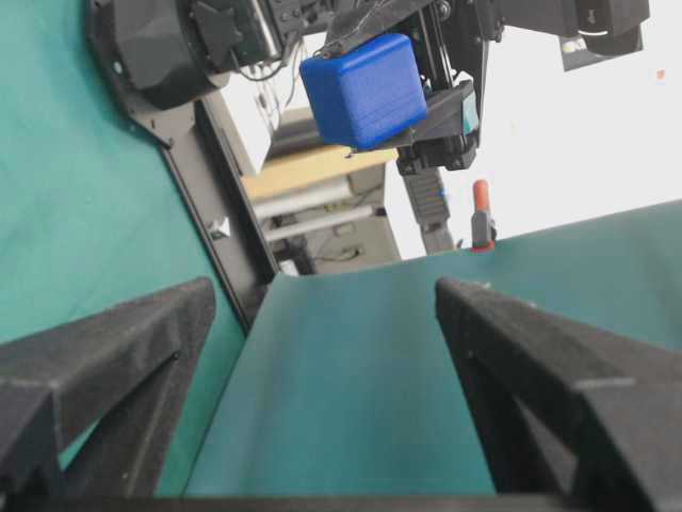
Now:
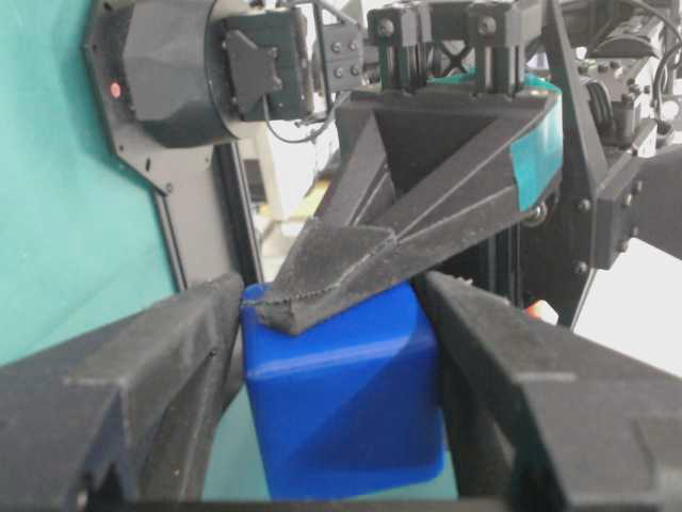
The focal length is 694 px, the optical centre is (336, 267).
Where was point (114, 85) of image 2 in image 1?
[116, 64]
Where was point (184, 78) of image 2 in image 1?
[168, 46]
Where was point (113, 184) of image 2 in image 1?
[130, 143]
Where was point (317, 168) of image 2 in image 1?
[272, 128]
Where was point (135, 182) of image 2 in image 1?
[145, 141]
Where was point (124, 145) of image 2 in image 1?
[133, 109]
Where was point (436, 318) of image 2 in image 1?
on the gripper
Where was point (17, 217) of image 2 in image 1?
[76, 170]
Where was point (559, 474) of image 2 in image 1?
on the gripper
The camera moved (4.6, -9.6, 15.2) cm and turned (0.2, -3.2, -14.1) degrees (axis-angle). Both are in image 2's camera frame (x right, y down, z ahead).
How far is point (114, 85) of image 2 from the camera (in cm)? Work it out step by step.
Same point in image 1: (116, 64)
Lens distortion: small
With the camera's turn undone = (116, 64) rotated by (-0.2, 3.2, 14.1) degrees = (212, 27)
Disparity in x = 212 − 114 = 98 px
Pixels from centre = 212 − 336 = -124 px
Depth = (focal length × move right − pixels from centre × move ahead) ÷ disparity = (694 × 4.6 − (-124) × 15.2) ÷ 98 = (3192.4 − (-1884.8)) ÷ 98 = 5077.2 ÷ 98 = 51.8 cm
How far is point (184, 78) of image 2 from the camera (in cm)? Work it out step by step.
Same point in image 1: (168, 46)
Lens distortion: small
With the camera's turn undone = (168, 46) rotated by (-0.2, 3.2, 14.1) degrees = (266, 22)
Disparity in x = 266 − 184 = 82 px
Pixels from centre = 266 − 336 = -70 px
Depth = (focal length × move right − pixels from centre × move ahead) ÷ disparity = (694 × 4.6 − (-70) × 15.2) ÷ 82 = (3192.4 − (-1064)) ÷ 82 = 4256.4 ÷ 82 = 51.9 cm
